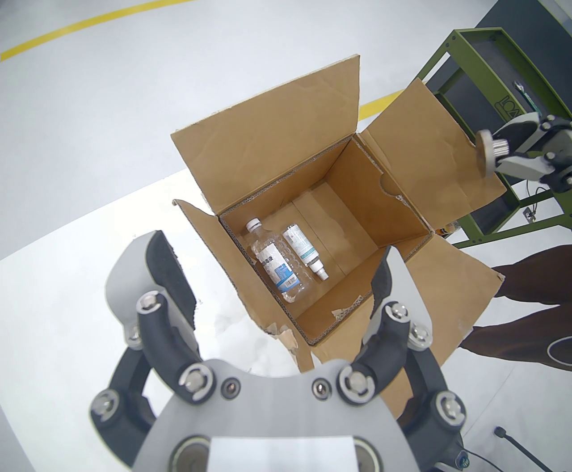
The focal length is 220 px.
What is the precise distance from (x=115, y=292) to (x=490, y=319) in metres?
1.83

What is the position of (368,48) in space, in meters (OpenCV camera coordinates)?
(0.751, -1.567, 1.674)

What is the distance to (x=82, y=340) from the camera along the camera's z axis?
0.37 metres

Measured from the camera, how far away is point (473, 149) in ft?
1.01

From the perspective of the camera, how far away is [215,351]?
41.1 centimetres

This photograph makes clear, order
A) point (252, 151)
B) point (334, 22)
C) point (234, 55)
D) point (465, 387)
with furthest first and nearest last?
point (334, 22), point (234, 55), point (465, 387), point (252, 151)

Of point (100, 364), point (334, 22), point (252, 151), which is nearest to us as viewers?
point (252, 151)

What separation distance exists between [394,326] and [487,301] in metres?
0.34

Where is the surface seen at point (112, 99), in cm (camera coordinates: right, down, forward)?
(-93.0, -77.6, 113.1)

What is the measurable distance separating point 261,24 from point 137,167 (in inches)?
56.80

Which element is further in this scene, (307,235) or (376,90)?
(376,90)

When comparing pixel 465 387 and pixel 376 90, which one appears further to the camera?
pixel 376 90

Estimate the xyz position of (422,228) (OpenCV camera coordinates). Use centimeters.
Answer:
(26.6, -1.8, 38.6)

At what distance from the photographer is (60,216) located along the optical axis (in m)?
0.94

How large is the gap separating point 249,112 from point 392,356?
0.28 metres

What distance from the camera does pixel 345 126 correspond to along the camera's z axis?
0.37 metres

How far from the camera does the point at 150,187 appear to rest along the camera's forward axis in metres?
0.46

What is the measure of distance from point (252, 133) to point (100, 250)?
1.265ft

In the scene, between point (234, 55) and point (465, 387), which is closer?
point (465, 387)

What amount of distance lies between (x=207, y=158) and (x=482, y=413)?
6.099ft

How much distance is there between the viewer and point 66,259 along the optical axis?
39.8 cm

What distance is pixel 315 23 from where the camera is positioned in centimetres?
163.2

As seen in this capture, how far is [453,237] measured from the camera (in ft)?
4.00
